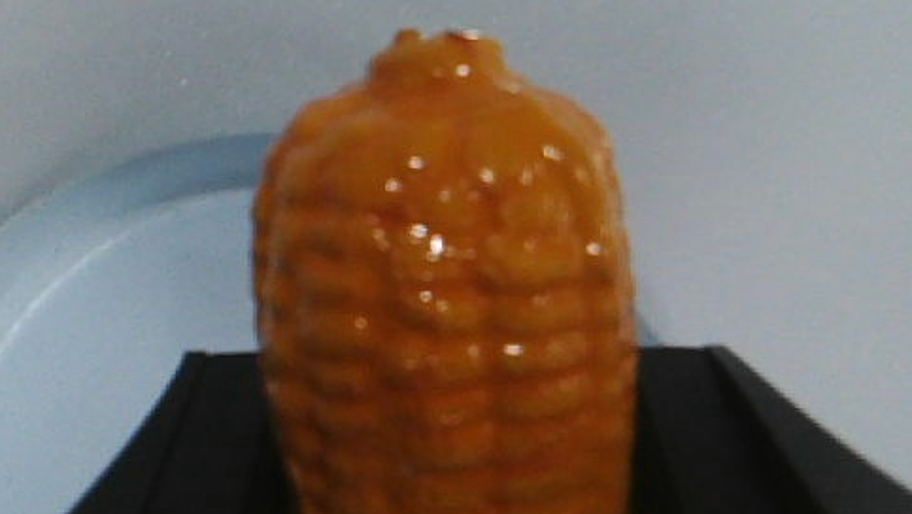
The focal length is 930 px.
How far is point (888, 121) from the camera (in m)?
0.219
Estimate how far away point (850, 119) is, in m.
0.218
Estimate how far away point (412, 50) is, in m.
0.099
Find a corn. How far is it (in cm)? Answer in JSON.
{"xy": [444, 276], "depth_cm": 8.8}
